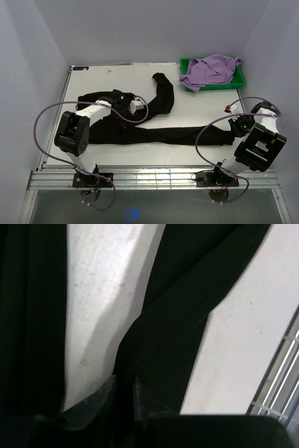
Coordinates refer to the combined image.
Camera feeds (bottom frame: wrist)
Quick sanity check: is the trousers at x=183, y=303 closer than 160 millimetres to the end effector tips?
yes
